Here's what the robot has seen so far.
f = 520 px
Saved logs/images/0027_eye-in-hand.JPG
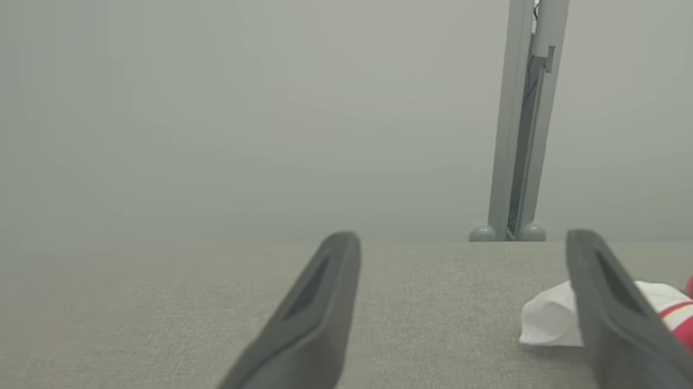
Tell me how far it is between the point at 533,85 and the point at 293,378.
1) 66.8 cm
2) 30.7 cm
1
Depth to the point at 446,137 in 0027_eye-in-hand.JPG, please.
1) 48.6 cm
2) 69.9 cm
2
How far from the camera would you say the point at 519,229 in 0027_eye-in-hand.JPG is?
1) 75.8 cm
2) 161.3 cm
1
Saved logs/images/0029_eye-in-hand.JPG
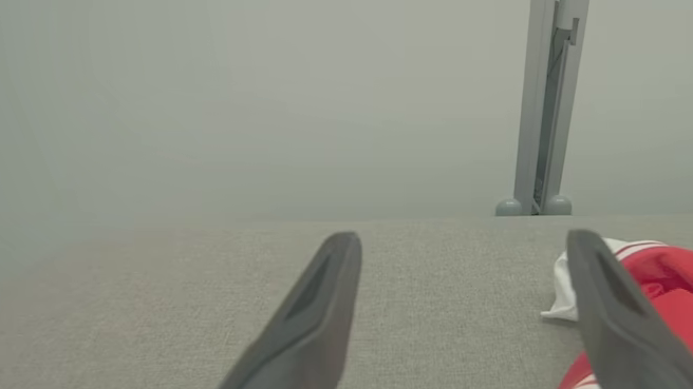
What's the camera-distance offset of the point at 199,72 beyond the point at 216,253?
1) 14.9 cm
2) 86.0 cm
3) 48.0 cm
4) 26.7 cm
4
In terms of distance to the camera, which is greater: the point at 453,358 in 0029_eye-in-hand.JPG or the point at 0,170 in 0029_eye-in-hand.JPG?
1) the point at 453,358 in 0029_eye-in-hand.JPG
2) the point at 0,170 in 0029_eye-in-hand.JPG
2
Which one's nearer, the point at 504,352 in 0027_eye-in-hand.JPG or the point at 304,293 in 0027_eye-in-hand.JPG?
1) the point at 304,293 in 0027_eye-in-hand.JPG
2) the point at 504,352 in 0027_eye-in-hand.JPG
1
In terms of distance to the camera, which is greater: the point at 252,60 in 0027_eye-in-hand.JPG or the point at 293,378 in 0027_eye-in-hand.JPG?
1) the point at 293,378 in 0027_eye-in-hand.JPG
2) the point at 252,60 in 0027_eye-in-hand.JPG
2
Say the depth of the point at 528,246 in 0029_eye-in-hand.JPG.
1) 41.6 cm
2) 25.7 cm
1
